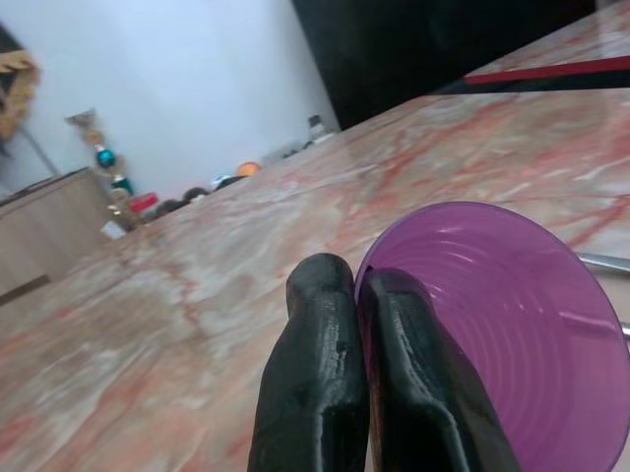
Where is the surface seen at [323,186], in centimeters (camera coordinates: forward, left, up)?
(61.6, -1.0, 7.6)

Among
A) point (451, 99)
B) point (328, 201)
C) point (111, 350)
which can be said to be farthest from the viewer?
point (451, 99)

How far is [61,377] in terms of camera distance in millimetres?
400

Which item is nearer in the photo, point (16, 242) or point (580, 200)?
point (580, 200)

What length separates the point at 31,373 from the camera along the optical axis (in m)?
0.441

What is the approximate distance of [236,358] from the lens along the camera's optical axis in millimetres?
304

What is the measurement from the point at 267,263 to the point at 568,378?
1.149 ft

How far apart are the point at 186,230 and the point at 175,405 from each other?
0.477 m

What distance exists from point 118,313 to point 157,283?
0.199ft

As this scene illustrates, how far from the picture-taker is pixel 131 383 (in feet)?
1.102

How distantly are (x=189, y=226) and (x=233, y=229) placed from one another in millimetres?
165

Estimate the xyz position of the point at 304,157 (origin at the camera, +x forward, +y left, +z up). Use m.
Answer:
(0.855, 0.027, 0.167)

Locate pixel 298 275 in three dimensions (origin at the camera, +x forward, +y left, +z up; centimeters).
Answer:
(9.5, 0.4, -1.0)

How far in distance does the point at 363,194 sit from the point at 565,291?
1.300 feet

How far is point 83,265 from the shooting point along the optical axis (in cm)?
80.8

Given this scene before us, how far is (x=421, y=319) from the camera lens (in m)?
0.073

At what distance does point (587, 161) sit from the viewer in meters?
0.352

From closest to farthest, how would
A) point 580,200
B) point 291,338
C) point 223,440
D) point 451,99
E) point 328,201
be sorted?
point 291,338 → point 223,440 → point 580,200 → point 328,201 → point 451,99

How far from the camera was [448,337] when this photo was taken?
0.233ft

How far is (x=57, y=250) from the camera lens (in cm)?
97.6

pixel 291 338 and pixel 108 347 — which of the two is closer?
pixel 291 338

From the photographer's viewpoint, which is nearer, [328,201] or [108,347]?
[108,347]

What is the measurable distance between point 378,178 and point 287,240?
16.0 centimetres
